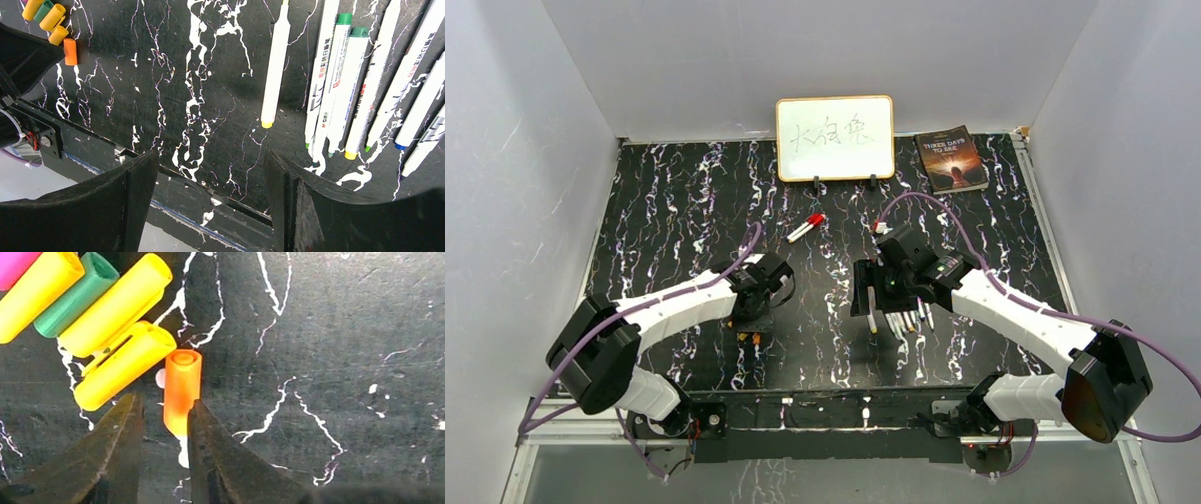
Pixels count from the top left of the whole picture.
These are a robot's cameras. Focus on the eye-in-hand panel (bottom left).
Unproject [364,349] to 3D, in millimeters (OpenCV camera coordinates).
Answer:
(47, -10, 158)

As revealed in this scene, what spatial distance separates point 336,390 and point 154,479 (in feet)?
0.277

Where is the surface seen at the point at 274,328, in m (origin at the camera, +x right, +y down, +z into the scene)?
(0.017, -0.017, 0.152)

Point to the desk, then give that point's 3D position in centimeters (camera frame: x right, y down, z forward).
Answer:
(383, 252), at (4.7, -3.7, 13.8)

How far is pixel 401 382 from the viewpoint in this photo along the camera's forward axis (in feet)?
0.546

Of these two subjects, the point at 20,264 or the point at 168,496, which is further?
the point at 168,496

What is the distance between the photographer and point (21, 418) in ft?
0.574

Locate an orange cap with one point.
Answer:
(184, 391)

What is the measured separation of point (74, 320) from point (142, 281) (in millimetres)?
27

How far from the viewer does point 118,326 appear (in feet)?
0.454

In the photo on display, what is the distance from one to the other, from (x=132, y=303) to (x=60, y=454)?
5.6 centimetres

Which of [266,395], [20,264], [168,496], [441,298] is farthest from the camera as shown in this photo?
[168,496]

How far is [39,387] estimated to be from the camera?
6.53 inches

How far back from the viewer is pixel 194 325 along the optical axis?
0.496ft

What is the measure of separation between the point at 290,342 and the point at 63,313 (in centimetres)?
7.5

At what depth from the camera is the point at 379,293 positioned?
146 millimetres

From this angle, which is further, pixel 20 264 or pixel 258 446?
pixel 20 264

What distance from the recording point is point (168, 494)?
202 millimetres

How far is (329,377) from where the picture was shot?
0.541 ft
